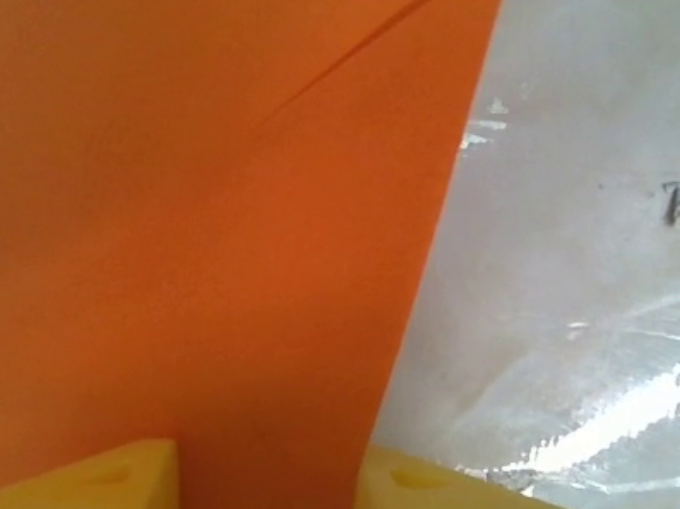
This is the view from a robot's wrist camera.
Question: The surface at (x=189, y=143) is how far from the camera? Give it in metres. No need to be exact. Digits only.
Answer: 0.10

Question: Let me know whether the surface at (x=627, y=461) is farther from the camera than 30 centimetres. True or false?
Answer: false

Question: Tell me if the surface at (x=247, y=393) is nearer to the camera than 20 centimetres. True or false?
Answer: true

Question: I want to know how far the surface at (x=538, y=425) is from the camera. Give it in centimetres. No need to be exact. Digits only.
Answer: 11

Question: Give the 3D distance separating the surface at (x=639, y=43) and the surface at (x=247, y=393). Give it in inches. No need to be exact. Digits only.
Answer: 3

